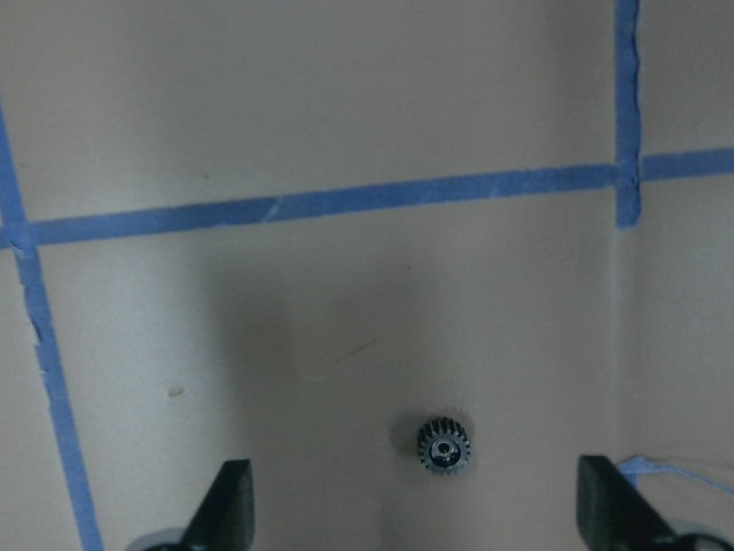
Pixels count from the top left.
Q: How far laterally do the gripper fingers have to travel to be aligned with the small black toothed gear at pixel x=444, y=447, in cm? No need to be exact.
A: It's 2 cm to the right.
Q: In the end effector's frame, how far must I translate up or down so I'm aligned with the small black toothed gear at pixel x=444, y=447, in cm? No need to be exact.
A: Shift 2 cm down.
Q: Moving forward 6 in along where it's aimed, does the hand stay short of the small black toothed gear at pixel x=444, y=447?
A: nope
